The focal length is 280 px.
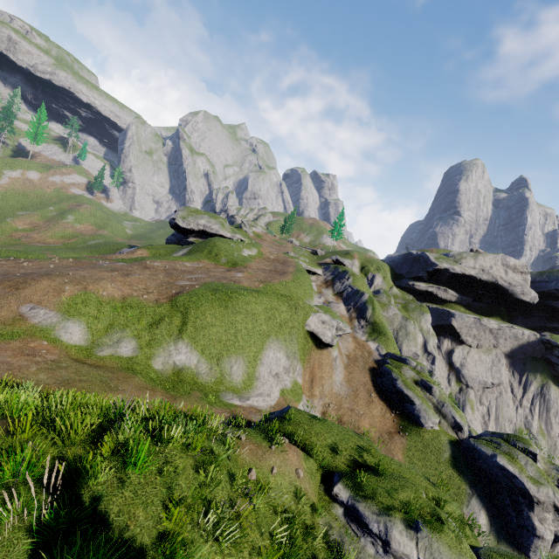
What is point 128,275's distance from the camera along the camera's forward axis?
23812mm

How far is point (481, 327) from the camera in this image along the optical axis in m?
51.2

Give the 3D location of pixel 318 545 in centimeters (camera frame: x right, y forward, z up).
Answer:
(128, 920, -876)

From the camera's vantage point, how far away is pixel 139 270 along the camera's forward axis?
25766 mm

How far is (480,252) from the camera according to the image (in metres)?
59.0

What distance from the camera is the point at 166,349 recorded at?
18.9 m

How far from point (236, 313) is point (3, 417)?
1531 cm

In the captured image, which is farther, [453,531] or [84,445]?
[453,531]

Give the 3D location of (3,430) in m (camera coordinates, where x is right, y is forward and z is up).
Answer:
(-6.60, 6.67, -3.60)

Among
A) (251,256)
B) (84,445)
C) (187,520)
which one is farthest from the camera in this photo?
(251,256)

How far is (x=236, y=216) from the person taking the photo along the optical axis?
241 ft

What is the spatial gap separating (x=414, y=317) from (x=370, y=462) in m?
41.1

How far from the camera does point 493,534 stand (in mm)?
18188

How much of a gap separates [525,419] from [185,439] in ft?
204

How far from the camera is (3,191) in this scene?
67.9 m

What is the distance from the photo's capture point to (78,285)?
1900 centimetres

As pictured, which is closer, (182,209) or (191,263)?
(191,263)

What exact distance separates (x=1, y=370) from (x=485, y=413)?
6143cm

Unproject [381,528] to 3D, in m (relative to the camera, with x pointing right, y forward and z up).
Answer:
(3.54, 9.73, -8.68)

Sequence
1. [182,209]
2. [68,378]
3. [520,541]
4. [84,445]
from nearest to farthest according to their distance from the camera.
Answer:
[84,445], [68,378], [520,541], [182,209]

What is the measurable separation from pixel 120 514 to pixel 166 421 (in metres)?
3.16

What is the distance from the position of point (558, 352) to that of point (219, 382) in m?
60.2

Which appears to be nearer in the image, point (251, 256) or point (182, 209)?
point (251, 256)
